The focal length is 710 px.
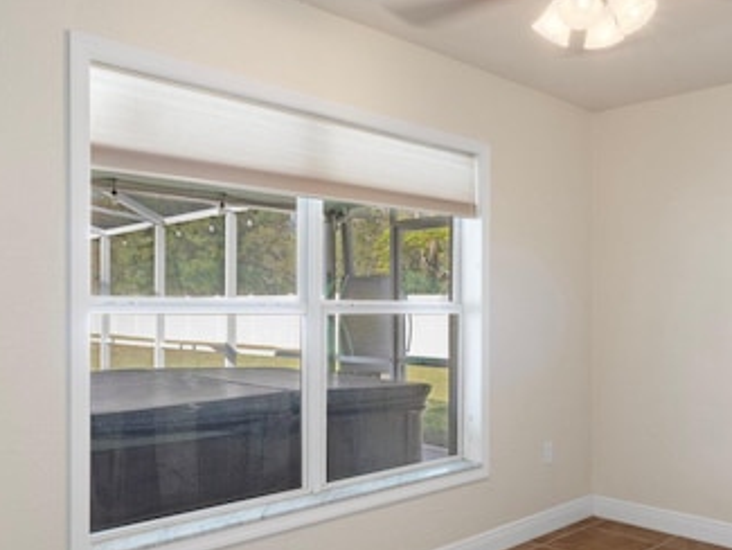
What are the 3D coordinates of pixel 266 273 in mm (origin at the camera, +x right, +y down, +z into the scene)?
(-394, 2, 3031)

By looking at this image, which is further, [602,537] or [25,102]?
[602,537]

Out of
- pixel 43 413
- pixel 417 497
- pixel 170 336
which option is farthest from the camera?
pixel 417 497

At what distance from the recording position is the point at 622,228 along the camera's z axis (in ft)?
13.6

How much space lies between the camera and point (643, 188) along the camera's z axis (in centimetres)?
406

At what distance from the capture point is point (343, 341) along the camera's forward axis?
10.8 ft

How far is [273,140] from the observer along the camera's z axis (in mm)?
2918

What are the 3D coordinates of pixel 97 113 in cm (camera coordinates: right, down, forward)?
(-86, -52, 252)

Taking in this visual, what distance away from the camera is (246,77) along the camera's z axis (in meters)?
2.83

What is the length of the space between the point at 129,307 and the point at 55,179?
489 mm

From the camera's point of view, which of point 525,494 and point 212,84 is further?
point 525,494

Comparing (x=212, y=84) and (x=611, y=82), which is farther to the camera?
(x=611, y=82)

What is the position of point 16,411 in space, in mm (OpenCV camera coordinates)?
(-1039, 419, 2291)

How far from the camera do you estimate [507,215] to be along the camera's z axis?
3.79m

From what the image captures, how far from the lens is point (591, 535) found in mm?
3827

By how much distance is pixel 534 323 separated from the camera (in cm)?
390

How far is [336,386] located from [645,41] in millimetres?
2078

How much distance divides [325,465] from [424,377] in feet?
2.52

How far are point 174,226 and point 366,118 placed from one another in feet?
3.15

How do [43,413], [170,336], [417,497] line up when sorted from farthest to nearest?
1. [417,497]
2. [170,336]
3. [43,413]

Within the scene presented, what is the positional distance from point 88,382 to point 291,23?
1.57 meters

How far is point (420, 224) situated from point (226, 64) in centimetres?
126

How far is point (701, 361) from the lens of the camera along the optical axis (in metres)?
3.72
